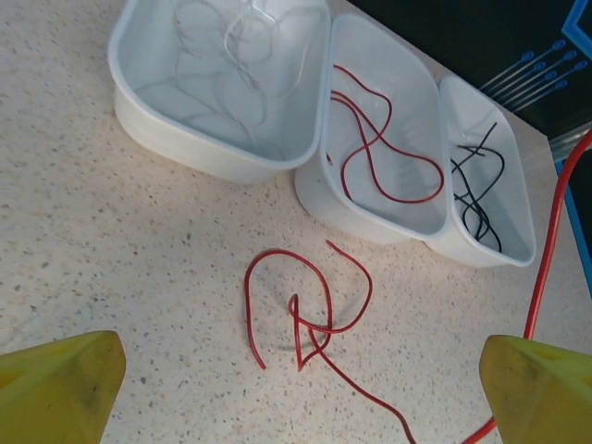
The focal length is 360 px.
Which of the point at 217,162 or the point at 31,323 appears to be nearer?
the point at 31,323

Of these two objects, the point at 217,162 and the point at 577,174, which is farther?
the point at 577,174

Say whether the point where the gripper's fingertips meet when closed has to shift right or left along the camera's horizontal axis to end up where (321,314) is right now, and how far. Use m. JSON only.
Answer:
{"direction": "right", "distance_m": 0.022}

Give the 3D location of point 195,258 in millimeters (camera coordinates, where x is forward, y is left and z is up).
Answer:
(279, 78, -29)

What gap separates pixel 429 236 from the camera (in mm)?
335

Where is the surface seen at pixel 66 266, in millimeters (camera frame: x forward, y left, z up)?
(231, 149, -29)

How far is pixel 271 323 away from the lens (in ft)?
0.968

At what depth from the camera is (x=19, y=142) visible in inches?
9.44

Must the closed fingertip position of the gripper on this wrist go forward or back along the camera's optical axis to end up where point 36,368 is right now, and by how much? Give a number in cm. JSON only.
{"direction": "back", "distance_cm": 2.3}

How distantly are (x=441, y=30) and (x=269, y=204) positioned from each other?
44.6 cm

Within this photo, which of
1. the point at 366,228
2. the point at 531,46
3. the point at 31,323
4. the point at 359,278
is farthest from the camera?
the point at 531,46

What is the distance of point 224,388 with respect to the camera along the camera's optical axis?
25.9 centimetres

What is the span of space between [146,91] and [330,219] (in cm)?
19.3

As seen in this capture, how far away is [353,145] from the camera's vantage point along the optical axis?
0.416 metres

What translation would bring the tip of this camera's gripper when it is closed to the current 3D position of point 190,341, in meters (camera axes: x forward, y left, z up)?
(0.164, 0.077, -0.052)

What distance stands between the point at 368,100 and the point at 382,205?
0.478 feet

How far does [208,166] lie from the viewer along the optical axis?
0.923 feet

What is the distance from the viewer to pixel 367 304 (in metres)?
0.355

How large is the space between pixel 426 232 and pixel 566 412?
293mm

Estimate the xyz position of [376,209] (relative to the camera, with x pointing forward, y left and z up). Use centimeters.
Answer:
(40.1, -9.0, 1.3)

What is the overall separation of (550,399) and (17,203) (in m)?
0.282

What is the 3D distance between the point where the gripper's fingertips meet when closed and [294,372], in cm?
21.7

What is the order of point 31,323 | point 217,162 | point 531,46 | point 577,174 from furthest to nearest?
point 577,174 > point 531,46 > point 217,162 > point 31,323

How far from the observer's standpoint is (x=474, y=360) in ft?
1.356

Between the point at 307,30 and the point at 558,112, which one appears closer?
the point at 307,30

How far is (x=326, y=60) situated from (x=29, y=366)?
0.330 meters

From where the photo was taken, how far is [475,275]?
0.468 meters
